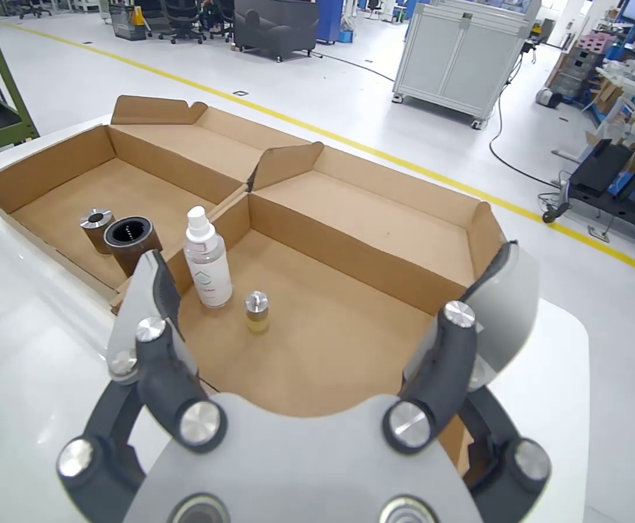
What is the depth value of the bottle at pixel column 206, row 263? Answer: Approximately 11.0 in
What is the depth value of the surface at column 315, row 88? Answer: Approximately 97.7 in
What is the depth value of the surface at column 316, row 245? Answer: Approximately 15.0 in
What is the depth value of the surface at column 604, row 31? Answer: Approximately 105.0 in
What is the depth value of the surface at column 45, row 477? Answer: Approximately 9.0 in
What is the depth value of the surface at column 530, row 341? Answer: Approximately 14.1 in
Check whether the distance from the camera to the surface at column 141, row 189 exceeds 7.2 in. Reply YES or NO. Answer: YES
